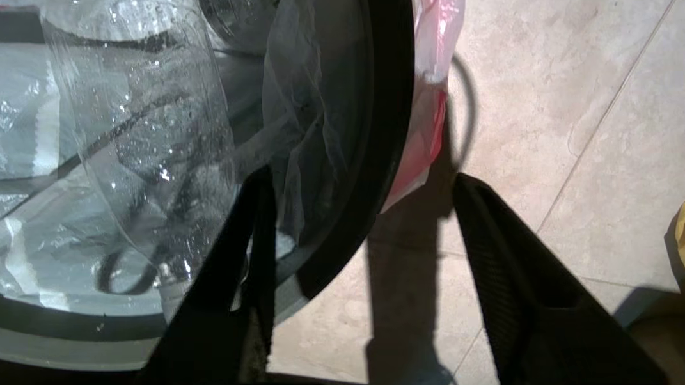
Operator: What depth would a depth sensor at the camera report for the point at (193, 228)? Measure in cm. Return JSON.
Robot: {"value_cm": 15}
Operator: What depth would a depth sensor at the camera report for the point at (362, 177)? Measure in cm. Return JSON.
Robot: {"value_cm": 13}
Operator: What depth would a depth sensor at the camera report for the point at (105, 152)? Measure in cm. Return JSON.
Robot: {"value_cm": 15}
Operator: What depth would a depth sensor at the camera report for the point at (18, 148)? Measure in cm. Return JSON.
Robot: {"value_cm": 15}
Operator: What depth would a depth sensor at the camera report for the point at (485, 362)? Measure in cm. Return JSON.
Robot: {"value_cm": 63}
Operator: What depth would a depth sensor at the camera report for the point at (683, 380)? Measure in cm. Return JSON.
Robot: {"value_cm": 52}
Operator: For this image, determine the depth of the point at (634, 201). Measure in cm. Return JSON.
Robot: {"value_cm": 49}
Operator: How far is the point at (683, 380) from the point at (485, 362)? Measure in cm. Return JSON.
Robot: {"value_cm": 24}
